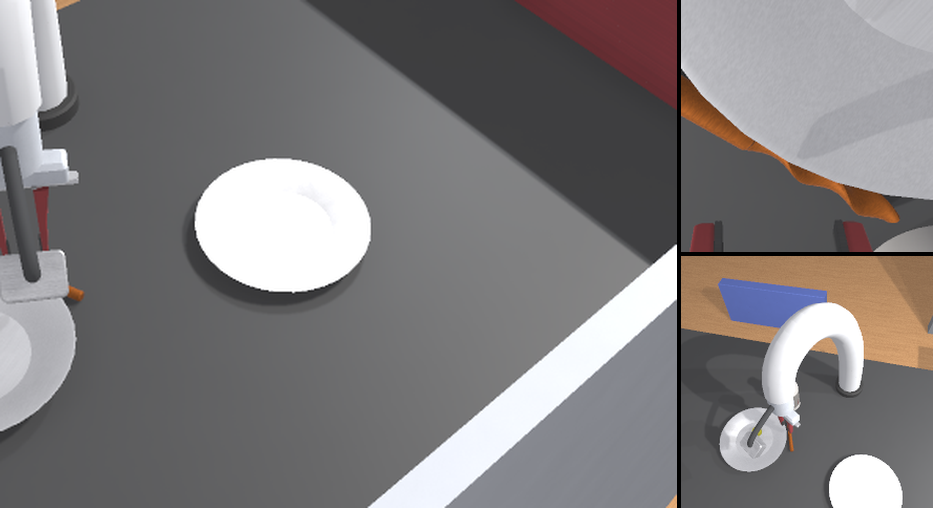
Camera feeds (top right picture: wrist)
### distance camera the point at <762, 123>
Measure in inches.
5.4 in

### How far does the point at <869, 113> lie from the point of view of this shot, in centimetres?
14.8 cm

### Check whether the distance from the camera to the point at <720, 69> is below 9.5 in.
yes

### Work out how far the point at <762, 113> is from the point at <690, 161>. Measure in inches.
1.8 in

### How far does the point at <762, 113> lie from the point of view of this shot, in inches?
5.3 in

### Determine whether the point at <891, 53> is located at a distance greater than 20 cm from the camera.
no

